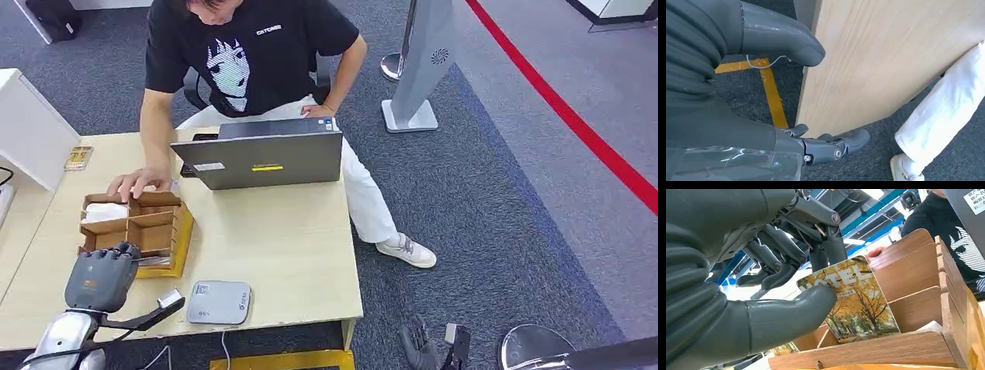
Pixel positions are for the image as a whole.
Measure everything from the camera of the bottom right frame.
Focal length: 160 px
<question>I'm wondering how far the spot at pixel (955, 352) is from the spot at pixel (907, 288).
(A) 0.229 metres (B) 0.108 metres</question>
<answer>B</answer>
<question>What distance separates the spot at pixel (907, 288) from the camera?
(A) 0.331 metres (B) 0.170 metres (C) 0.645 metres (D) 1.255 metres</question>
<answer>B</answer>
<question>What's the camera's distance to the spot at pixel (946, 311)?
(A) 0.076 metres (B) 0.043 metres</question>
<answer>A</answer>
